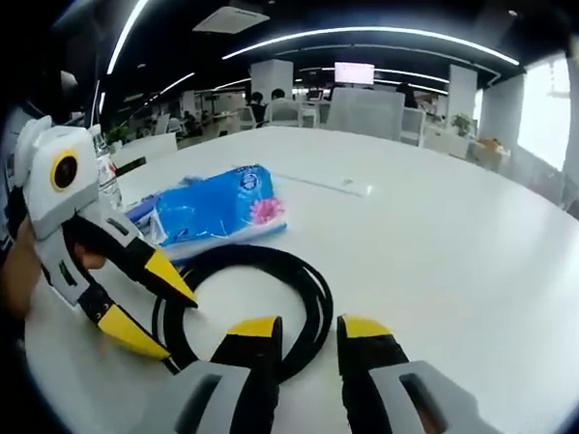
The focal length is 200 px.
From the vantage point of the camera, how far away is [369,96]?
1028 millimetres

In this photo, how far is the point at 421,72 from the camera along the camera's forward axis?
125.89 inches

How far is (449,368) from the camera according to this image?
77mm

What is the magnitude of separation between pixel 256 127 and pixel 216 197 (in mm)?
3362

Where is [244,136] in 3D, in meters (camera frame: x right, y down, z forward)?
(-0.195, -0.338, 0.807)

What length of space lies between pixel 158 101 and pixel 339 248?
5.994 meters

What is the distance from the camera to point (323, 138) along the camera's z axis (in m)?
0.688

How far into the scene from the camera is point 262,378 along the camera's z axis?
6.0 centimetres

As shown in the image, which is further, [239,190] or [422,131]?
[422,131]

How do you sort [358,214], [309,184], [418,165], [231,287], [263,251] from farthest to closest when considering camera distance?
1. [418,165]
2. [309,184]
3. [358,214]
4. [263,251]
5. [231,287]

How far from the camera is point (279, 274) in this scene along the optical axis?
16.8 centimetres

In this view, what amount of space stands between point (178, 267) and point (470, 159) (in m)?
3.584

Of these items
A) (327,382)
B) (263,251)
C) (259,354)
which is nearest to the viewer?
(259,354)

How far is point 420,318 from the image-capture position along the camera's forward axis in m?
0.118

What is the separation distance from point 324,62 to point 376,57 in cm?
129.7

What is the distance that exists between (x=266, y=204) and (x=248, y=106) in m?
3.558

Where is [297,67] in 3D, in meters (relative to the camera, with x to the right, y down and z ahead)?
(0.109, -3.897, 4.298)

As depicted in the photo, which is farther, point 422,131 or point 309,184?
point 422,131

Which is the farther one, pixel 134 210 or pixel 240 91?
pixel 240 91

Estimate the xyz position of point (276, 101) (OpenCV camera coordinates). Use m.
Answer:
(-0.217, -1.735, 2.724)

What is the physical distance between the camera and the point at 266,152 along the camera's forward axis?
1.740 ft

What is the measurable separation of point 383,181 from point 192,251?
12.68 inches

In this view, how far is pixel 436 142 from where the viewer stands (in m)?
2.254
